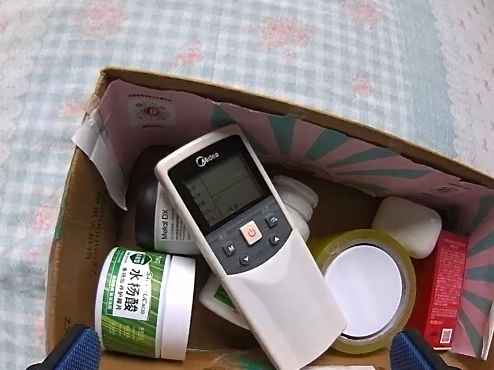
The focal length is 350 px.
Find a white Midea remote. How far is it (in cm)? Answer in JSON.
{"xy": [246, 247], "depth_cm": 20.0}
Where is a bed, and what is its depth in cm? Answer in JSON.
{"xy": [246, 1], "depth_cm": 28.0}
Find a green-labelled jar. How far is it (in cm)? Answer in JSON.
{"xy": [140, 306], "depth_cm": 18.7}
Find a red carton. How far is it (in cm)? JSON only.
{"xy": [444, 292], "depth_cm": 26.0}
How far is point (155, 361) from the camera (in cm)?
21.1
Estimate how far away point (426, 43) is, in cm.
32.2
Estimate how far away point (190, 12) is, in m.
0.270
